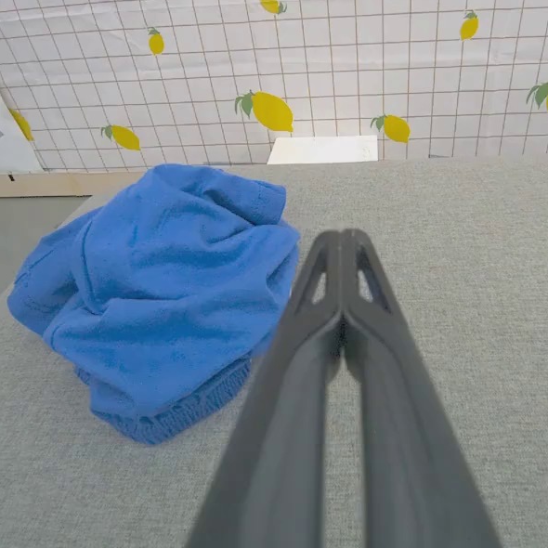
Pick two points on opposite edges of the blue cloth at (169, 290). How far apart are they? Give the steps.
Real span ≈ 16.1 cm
Endpoints: (76, 368), (285, 196)
Apparent span = √((285 - 76)² + (368 - 196)²) = 271 px
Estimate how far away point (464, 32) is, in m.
0.83
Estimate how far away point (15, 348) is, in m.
0.31
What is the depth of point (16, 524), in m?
0.21
